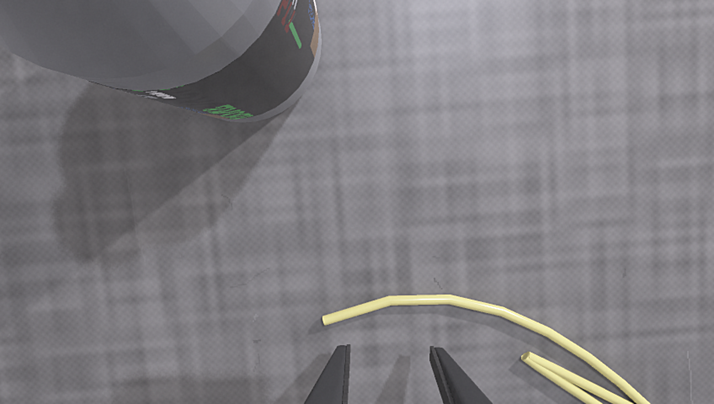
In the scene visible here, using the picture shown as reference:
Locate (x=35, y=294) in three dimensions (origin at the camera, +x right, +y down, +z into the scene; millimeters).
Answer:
(-119, 34, 167)

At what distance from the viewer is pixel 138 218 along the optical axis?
0.542 ft

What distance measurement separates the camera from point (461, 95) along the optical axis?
0.534ft

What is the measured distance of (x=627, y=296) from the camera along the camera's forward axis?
0.562ft

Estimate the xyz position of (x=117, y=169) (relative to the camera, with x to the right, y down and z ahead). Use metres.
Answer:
(-0.087, -0.012, 0.163)

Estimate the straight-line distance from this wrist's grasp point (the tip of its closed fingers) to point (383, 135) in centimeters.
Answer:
7.5

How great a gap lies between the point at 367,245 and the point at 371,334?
1.35 inches

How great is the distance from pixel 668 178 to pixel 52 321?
0.772ft

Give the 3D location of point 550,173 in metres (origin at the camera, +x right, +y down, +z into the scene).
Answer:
(0.071, -0.010, 0.166)

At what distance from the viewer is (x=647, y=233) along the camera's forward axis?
169 millimetres

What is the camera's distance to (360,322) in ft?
0.56

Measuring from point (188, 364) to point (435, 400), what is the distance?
0.314ft

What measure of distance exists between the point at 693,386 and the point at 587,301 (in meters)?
0.06

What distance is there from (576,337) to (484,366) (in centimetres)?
3.7

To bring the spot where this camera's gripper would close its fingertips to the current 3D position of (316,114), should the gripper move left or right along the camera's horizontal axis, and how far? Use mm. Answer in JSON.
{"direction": "left", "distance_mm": 25}

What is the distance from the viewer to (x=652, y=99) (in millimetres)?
164

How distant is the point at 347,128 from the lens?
0.535ft

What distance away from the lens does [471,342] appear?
172 mm

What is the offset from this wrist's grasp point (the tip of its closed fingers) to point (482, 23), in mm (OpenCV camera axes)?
(34, -111, 16)

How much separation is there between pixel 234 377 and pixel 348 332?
4.7 cm

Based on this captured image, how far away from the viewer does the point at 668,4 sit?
161mm
